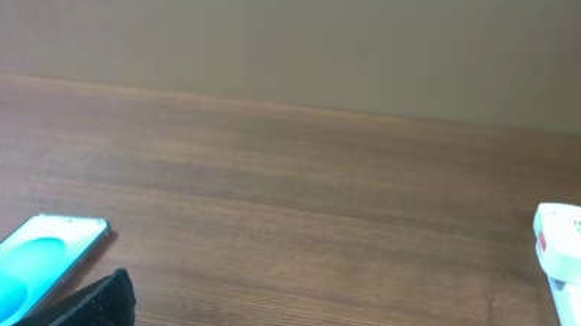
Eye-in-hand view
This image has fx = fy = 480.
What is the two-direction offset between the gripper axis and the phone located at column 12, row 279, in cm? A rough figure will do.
24 centimeters to the left / 16 centimeters down.

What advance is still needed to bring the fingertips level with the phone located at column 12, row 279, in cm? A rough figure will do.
Approximately 18 centimeters.

